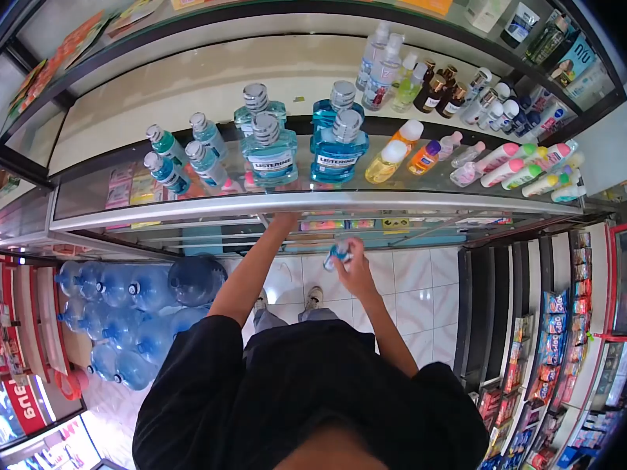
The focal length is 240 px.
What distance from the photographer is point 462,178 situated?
41.2cm

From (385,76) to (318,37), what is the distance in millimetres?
270

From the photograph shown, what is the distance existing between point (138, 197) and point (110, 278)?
85.3 cm

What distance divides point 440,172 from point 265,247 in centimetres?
42.8

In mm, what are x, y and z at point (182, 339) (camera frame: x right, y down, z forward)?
(-192, 155, 294)

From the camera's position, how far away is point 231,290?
15.46 inches

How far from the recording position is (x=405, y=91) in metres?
0.345

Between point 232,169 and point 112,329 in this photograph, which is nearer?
point 232,169

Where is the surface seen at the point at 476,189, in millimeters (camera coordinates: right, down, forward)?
(384, -109, 465)

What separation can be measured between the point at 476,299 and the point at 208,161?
5.327 ft

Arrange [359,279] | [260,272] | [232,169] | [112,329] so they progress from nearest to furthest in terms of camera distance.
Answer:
[260,272] → [359,279] → [232,169] → [112,329]

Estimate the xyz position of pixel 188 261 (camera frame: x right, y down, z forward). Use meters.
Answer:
(-0.615, 0.131, 1.068)

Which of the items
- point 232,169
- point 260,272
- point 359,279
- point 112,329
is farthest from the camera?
point 112,329

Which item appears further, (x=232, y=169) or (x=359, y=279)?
(x=232, y=169)

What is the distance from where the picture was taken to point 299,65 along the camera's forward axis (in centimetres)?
40.3

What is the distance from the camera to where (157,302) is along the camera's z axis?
1005 millimetres

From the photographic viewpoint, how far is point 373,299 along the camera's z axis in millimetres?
502

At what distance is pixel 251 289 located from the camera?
0.408 m

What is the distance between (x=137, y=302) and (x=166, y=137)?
1.071m

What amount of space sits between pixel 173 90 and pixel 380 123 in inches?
17.29

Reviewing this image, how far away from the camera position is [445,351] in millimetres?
1376

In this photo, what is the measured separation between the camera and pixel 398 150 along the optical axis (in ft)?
1.065
